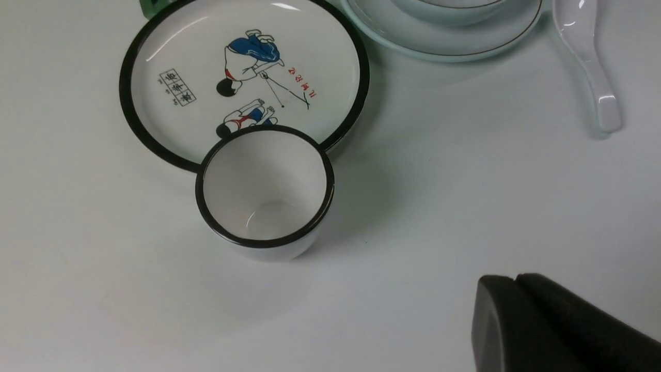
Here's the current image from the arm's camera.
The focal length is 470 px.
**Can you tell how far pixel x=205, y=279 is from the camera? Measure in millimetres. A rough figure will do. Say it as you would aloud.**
Three hundred eleven millimetres

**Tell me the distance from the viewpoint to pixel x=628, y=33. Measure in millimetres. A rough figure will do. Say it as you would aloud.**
Four hundred twenty-three millimetres

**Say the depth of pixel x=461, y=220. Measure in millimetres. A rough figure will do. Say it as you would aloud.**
Three hundred thirty-seven millimetres

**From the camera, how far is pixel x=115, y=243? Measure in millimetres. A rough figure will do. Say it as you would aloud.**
Three hundred twenty millimetres

